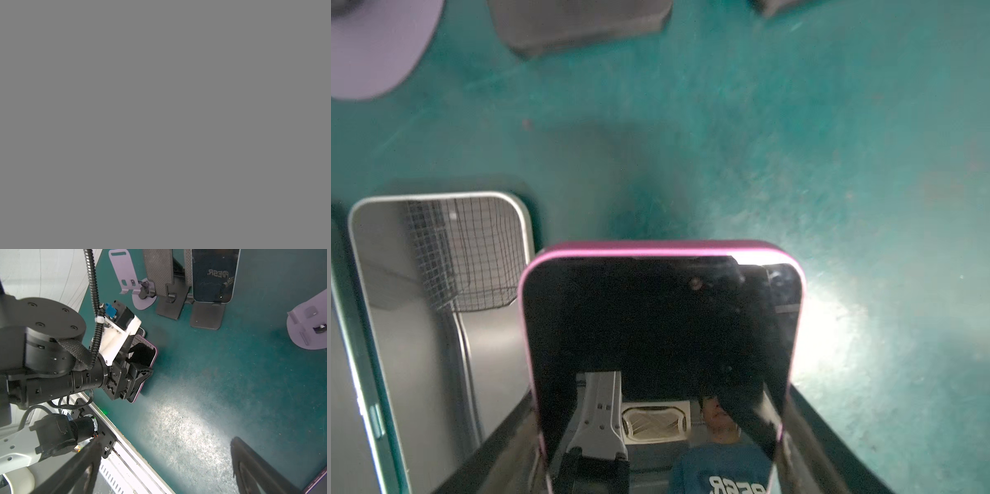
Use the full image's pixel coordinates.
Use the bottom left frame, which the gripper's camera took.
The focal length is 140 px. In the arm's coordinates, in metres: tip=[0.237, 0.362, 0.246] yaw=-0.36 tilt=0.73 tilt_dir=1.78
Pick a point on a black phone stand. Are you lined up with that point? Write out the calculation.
Black phone stand: pixel (207, 317)
Where the gripper would land if lowered vertically: (210, 404)
Error right in the image ≈ 0.004 m
Error up in the image ≈ 0.181 m
Image right, in the arm's axes = (cos(yaw), sin(yaw)) = (cos(-0.36), sin(-0.36)) = (0.936, -0.352)
Image up, in the arm's axes = (-sin(yaw), cos(yaw)) = (0.352, 0.936)
Move = error right × image right + error up × image up = 0.004 × (0.936, -0.352) + 0.181 × (0.352, 0.936) = (0.067, 0.168) m
New position = tip + move = (0.237, 0.362) + (0.067, 0.168) = (0.304, 0.530) m
Distance to move = √(0.067² + 0.168²) = 0.181 m
Lined up (within 0.02 m)? 0.181 ≥ 0.02, so no
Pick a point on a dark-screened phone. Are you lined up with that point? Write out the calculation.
Dark-screened phone: pixel (213, 274)
Where the gripper would land if lowered vertically: (210, 404)
Error right in the image ≈ 0.028 m
Error up in the image ≈ 0.205 m
Image right, in the arm's axes = (cos(yaw), sin(yaw)) = (cos(-0.36), sin(-0.36)) = (0.936, -0.352)
Image up, in the arm's axes = (-sin(yaw), cos(yaw)) = (0.352, 0.936)
Move = error right × image right + error up × image up = 0.028 × (0.936, -0.352) + 0.205 × (0.352, 0.936) = (0.098, 0.182) m
New position = tip + move = (0.237, 0.362) + (0.098, 0.182) = (0.335, 0.544) m
Distance to move = √(0.098² + 0.182²) = 0.207 m
Lined up (within 0.02 m)? 0.207 ≥ 0.02, so no
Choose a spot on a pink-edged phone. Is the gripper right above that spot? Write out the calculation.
Pink-edged phone: pixel (143, 355)
Where the gripper would land if lowered vertically: (210, 404)
Error right in the image ≈ -0.133 m
Error up in the image ≈ 0.103 m
Image right, in the arm's axes = (cos(yaw), sin(yaw)) = (cos(-0.36), sin(-0.36)) = (0.936, -0.352)
Image up, in the arm's axes = (-sin(yaw), cos(yaw)) = (0.352, 0.936)
Move = error right × image right + error up × image up = -0.133 × (0.936, -0.352) + 0.103 × (0.352, 0.936) = (-0.088, 0.143) m
New position = tip + move = (0.237, 0.362) + (-0.088, 0.143) = (0.149, 0.505) m
Distance to move = √((-0.088)² + 0.143²) = 0.168 m
Lined up (within 0.02 m)? 0.168 ≥ 0.02, so no
